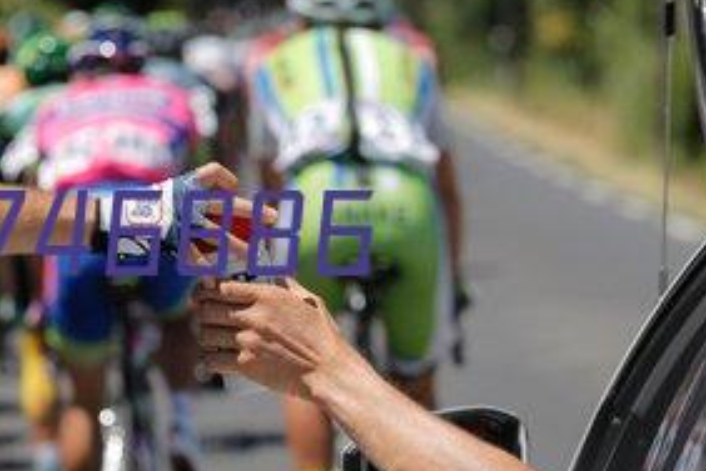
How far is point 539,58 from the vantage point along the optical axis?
60.1 m

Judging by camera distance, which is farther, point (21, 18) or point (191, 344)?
point (21, 18)

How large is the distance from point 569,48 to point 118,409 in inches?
1880

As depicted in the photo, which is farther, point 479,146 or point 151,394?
point 479,146

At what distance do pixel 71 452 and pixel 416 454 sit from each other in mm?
5653

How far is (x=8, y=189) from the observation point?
3.55 m

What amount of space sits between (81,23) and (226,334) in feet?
57.1

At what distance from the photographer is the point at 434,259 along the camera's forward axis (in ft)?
26.3

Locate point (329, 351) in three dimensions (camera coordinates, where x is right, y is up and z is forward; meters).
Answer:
(-0.03, -0.15, 3.42)

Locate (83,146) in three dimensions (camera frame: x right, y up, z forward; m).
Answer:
(-0.88, 0.29, 8.57)

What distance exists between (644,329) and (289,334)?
0.69 meters

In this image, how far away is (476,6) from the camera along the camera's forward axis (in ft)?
256

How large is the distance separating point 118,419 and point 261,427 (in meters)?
5.20

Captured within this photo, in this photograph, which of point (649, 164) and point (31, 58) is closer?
point (31, 58)

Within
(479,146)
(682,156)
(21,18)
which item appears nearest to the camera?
(21,18)

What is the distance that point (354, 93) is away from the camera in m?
8.00

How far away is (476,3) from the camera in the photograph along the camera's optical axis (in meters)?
78.1

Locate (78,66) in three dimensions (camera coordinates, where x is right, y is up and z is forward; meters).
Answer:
(-0.96, 0.59, 9.17)

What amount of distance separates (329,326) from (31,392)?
695 centimetres

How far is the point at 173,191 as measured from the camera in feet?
11.4

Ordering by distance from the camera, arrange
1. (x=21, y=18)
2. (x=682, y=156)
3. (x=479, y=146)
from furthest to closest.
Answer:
(x=479, y=146) > (x=682, y=156) > (x=21, y=18)

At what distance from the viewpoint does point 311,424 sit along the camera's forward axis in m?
8.10

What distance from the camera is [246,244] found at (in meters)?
3.44
